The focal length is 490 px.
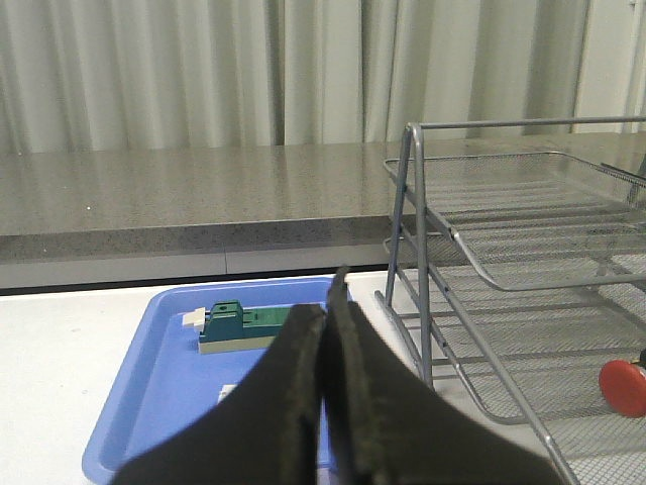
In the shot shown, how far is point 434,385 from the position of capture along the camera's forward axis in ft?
1.73

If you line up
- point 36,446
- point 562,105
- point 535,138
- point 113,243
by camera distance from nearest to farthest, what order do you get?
point 36,446 < point 113,243 < point 535,138 < point 562,105

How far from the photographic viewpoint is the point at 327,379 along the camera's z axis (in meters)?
0.11

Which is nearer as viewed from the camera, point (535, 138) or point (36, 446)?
point (36, 446)

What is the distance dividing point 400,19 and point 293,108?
0.34 meters

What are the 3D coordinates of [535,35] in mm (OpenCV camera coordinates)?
(549, -478, 1296)

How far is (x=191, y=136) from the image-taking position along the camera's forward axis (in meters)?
1.31

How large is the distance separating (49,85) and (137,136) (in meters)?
0.23

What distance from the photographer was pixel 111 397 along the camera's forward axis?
474 mm

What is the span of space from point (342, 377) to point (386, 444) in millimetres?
27

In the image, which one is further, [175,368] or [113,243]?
[113,243]

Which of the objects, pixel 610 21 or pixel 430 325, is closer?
pixel 430 325

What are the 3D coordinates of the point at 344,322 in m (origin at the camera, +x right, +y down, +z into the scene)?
(0.004, 0.022, 0.106)

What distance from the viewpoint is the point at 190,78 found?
125.6cm

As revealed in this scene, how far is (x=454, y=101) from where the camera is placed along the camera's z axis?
1343mm

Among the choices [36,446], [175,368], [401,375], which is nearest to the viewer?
[401,375]

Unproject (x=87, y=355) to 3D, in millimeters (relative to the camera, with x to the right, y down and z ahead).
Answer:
(-279, 159, 590)

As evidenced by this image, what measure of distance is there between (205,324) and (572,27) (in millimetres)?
1234

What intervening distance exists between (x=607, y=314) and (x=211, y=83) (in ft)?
3.26

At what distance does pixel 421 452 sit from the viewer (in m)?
0.06

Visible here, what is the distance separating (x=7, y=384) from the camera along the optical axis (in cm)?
54.0

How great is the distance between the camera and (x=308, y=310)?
0.372 ft

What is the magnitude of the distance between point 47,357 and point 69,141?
85.0 centimetres
